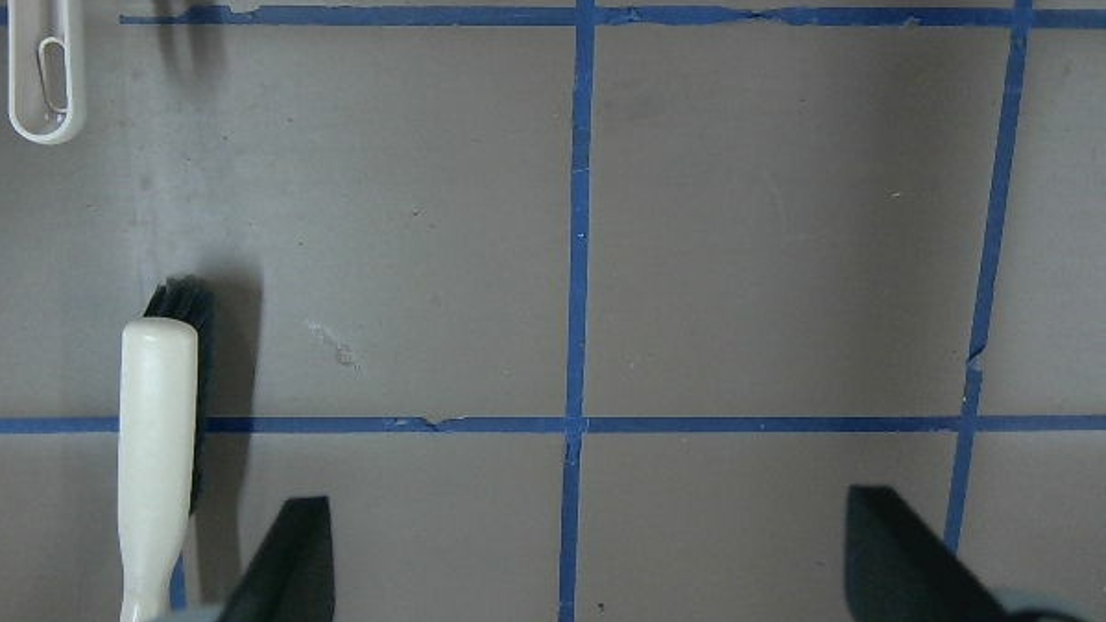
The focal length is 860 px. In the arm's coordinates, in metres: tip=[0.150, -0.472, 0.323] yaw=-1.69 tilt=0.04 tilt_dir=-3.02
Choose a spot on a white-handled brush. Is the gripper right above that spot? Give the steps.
White-handled brush: at (165, 349)
Spot straight below the gripper: (536, 221)
Gap right in the picture ~ -0.196 m
Gap up in the picture ~ -0.054 m
Picture right, in the arm's axes = (cos(yaw), sin(yaw)) = (cos(-1.69), sin(-1.69)) = (-0.119, -0.993)
Picture up, in the arm's axes = (-sin(yaw), cos(yaw)) = (0.993, -0.119)
Move = gap right * picture right + gap up * picture up = -0.196 * (-0.119, -0.993) + (-0.054) * (0.993, -0.119) = (-0.030, 0.201) m
Target = tip + move = (0.150, -0.472) + (-0.030, 0.201) = (0.120, -0.271) m
Length of the move = sqrt((-0.030)**2 + 0.201**2) = 0.203 m
Lined up (within 0.02 m)? 0.203 >= 0.02, so no
